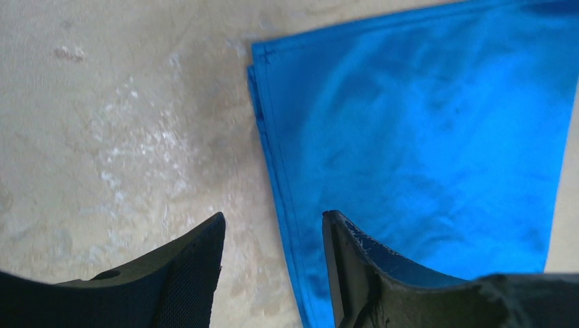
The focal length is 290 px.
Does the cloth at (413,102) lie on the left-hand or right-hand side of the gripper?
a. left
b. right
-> b. right
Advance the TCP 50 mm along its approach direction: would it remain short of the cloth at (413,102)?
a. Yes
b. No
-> a. Yes
